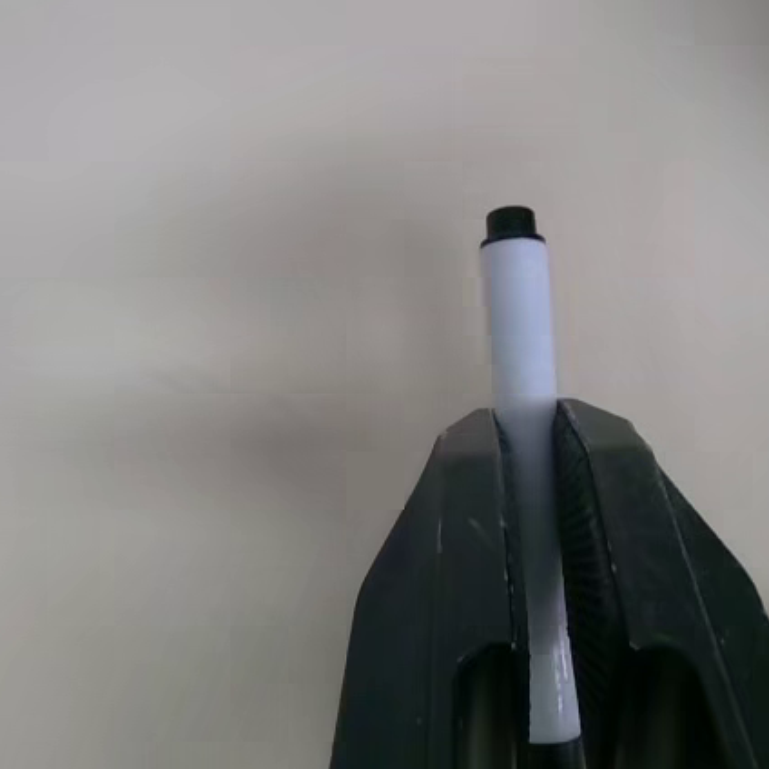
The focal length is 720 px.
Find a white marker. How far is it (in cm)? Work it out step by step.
Pixel: (517, 274)
Edge pixels: (510, 207), (555, 744)
Span in the image = √((555 - 510)² + (744 - 207)²) = 539 px
True span ≈ 6.8 cm
Depth = focal length · true span / span in the image = 720 · 6.8 / 539 = 9.1 cm
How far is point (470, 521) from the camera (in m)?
0.068
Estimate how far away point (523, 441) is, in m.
0.091
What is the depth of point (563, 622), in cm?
8.6
